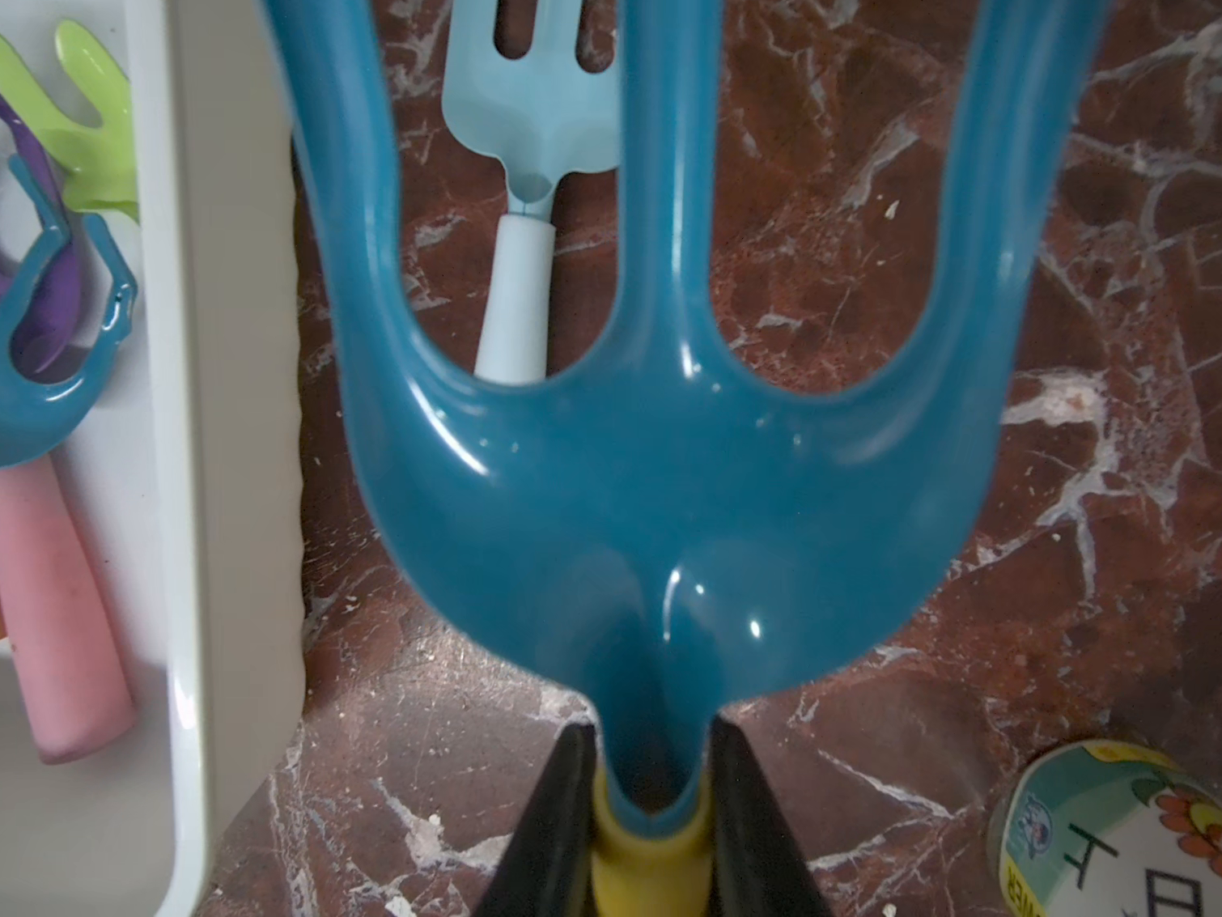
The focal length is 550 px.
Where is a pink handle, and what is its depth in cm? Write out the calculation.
Location: (78, 702)
Edge pixels: (19, 466), (91, 753)
Apparent size = sqrt((91 - 19)**2 + (753 - 466)**2) = 296 px
Physical size ~ 9.6 cm
Distance = focal length * physical size / apparent size = 550 * 9.6 / 296 = 17.8 cm
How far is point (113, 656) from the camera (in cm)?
19.9
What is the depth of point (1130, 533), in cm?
19.5
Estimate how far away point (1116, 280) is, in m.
0.182
